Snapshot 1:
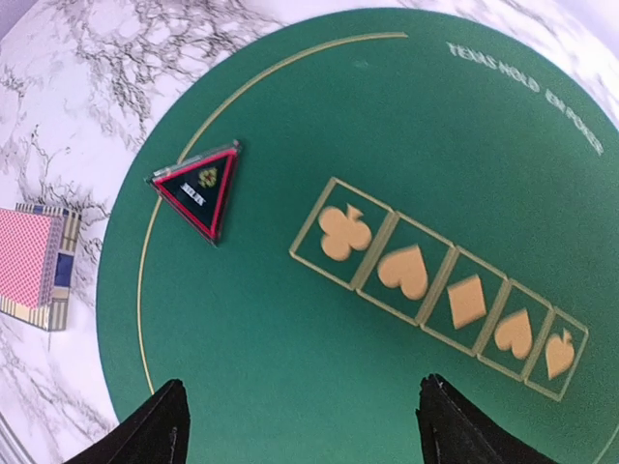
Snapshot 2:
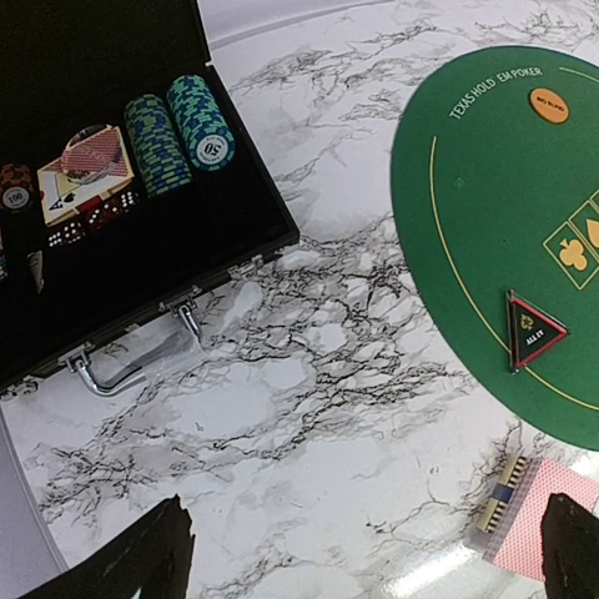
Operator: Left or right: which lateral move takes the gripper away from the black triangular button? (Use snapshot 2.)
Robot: Left
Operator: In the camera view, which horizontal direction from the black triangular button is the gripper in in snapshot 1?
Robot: Right
